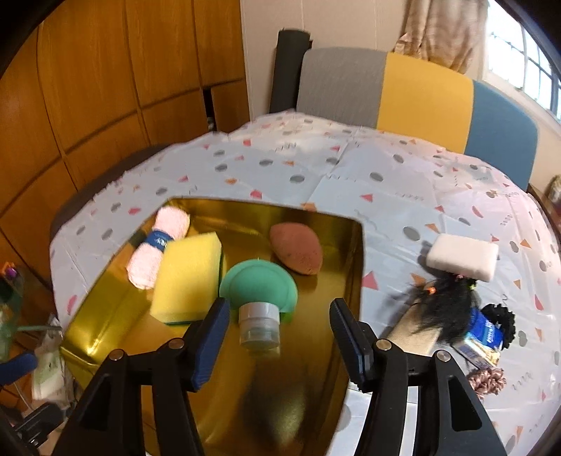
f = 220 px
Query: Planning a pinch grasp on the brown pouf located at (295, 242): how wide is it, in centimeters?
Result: Approximately 5.2cm.
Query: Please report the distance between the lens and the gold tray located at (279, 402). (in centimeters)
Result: Approximately 15.2cm.
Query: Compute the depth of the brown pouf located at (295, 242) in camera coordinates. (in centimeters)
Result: Approximately 22.4cm.
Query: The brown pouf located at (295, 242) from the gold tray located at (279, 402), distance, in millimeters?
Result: Approximately 158mm.
